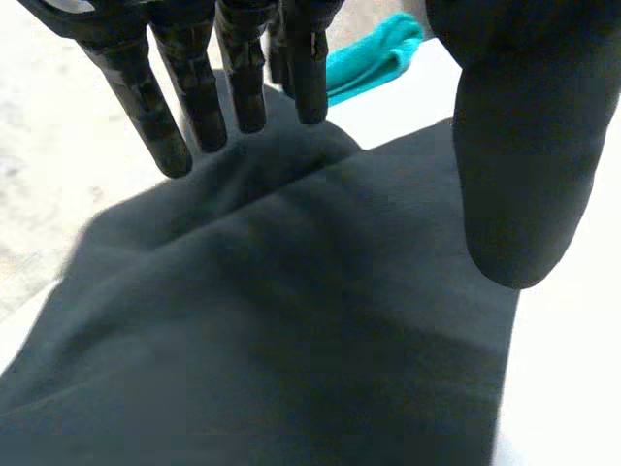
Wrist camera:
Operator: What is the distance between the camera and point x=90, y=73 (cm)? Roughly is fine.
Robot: About 67 centimeters
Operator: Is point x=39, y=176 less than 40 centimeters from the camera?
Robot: No
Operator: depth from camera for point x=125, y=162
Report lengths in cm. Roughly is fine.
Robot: About 71 centimeters
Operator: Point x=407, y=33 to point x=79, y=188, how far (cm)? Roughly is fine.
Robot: About 59 centimeters
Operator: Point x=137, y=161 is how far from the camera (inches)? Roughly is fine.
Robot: About 29 inches
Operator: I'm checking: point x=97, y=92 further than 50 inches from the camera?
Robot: No
